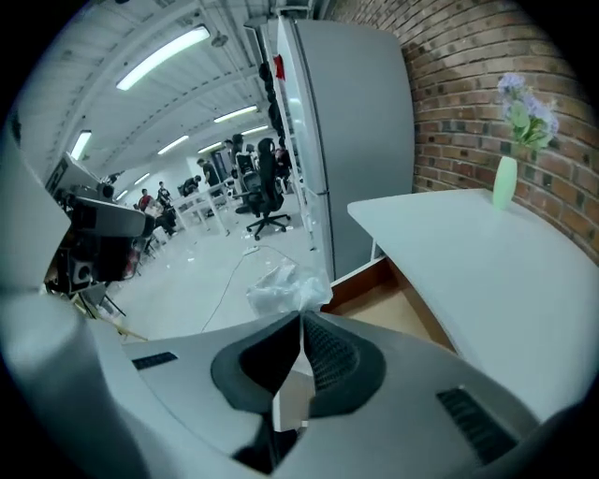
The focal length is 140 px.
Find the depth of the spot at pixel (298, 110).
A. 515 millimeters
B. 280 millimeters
A
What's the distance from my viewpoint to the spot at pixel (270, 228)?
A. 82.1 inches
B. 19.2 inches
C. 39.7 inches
A
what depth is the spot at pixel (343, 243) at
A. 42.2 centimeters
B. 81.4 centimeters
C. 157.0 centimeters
B
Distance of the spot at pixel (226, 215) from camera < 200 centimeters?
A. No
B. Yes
A
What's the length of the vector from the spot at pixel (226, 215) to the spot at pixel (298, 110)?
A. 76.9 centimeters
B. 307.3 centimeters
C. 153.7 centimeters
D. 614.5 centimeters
B
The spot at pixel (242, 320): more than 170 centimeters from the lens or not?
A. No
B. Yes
A
